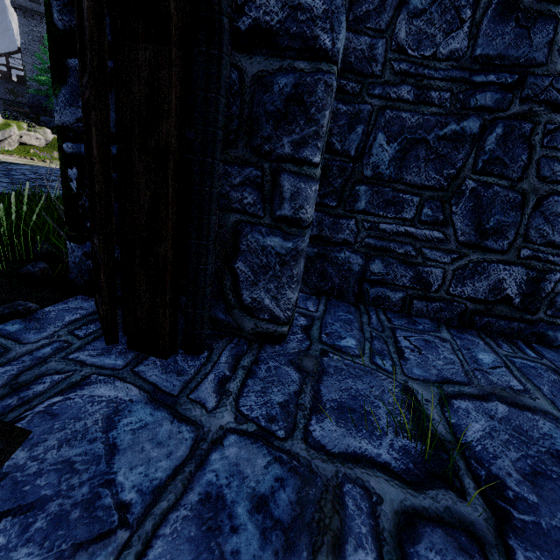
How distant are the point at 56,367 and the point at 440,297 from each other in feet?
13.4

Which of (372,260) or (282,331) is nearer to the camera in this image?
(282,331)

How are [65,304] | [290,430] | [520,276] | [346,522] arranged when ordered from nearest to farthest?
[346,522] < [290,430] < [65,304] < [520,276]

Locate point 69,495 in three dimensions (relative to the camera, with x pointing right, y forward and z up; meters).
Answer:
(-0.93, 1.24, -0.96)

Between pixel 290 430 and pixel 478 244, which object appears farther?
pixel 478 244

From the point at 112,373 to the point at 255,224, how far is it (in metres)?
1.52

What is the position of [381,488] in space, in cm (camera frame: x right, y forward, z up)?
(54, 149, -111)

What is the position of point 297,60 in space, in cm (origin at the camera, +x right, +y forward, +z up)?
(12, 191, 150)

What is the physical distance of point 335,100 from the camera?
3.23 meters

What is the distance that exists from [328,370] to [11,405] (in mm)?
2110

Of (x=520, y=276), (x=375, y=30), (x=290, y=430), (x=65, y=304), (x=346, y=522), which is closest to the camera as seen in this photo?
(x=346, y=522)

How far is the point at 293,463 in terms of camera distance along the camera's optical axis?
1547 millimetres

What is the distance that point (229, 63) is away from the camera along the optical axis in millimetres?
1996

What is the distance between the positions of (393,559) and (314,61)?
2783 mm

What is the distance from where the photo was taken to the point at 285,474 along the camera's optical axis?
1.48 meters

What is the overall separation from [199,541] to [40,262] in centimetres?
353

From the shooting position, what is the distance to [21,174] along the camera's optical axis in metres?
10.3

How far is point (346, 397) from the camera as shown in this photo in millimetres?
2109

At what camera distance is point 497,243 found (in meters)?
3.36

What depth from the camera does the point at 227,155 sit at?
2201 millimetres

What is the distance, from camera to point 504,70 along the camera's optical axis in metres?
2.90

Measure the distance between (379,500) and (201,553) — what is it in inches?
34.4

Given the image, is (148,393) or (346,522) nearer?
(346,522)
